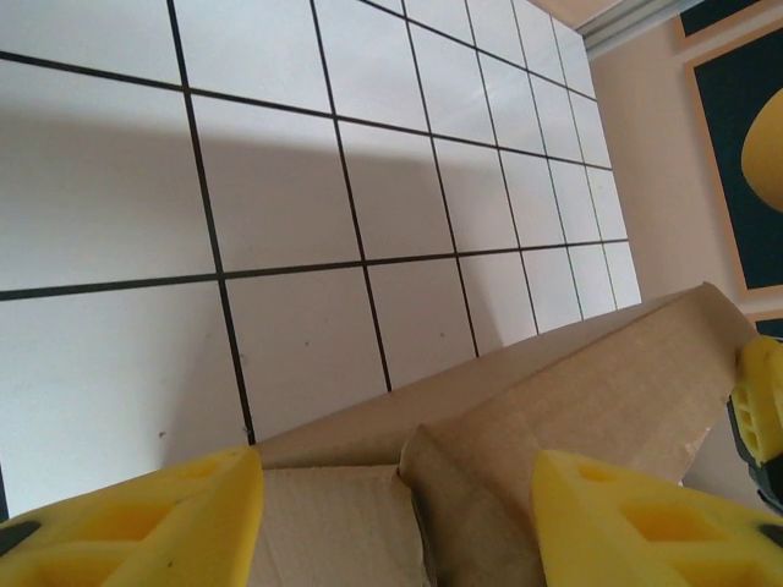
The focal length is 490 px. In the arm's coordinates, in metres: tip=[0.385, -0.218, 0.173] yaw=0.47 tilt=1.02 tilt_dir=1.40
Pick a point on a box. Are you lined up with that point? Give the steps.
Box: pixel (627, 388)
Spot straight below the gripper: (129, 452)
Offset right in the image ≈ 0.092 m
Offset up in the image ≈ 0.022 m
Image right, in the arm's axes = (cos(yaw), sin(yaw)) = (cos(0.47), sin(0.47)) = (0.892, 0.453)
Image up, in the arm's axes = (-sin(yaw), cos(yaw)) = (-0.453, 0.892)
Move = offset right · image right + offset up · image up = 0.092 · (0.892, 0.453) + 0.022 · (-0.453, 0.892) = (0.072, 0.061) m
Goal = tip + move = (0.385, -0.218) + (0.072, 0.061) = (0.457, -0.157) m
Length of the move = √(0.072² + 0.061²) = 0.094 m
Lined up (within 0.02 m)? 0.094 ≥ 0.02, so no
